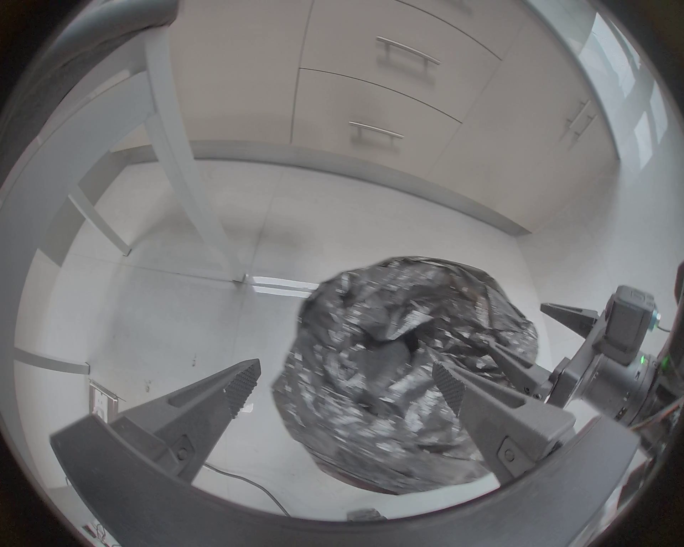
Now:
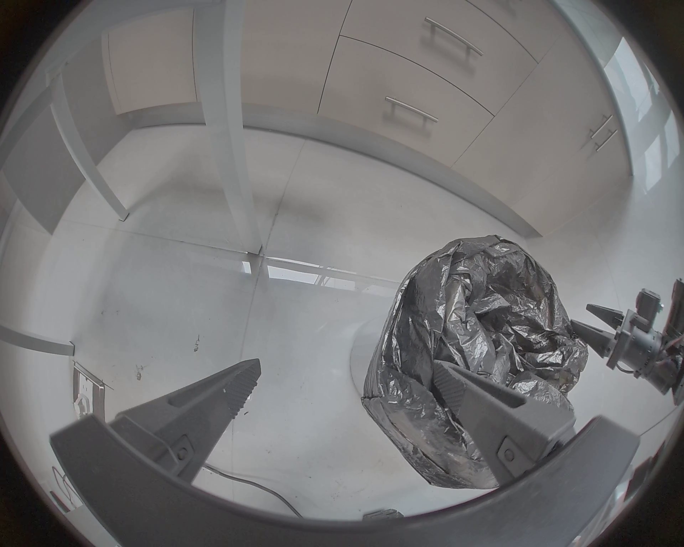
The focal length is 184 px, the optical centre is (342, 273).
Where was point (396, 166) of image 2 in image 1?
[373, 183]
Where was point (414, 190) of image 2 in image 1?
[390, 204]
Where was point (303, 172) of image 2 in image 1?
[282, 201]
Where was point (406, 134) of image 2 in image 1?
[375, 152]
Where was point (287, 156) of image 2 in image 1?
[267, 186]
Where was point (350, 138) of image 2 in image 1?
[326, 161]
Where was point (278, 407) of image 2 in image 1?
[264, 412]
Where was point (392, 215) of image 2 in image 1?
[367, 233]
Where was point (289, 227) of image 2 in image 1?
[269, 254]
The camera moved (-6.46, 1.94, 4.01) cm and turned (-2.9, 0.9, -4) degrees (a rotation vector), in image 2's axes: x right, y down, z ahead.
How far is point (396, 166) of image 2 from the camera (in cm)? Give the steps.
In image 1: (373, 183)
Lens distortion: too large to triangulate
Estimated depth ≈ 60.3 cm
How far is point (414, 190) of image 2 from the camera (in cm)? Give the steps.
In image 1: (390, 204)
Lens distortion: too large to triangulate
Estimated depth ≈ 57.4 cm
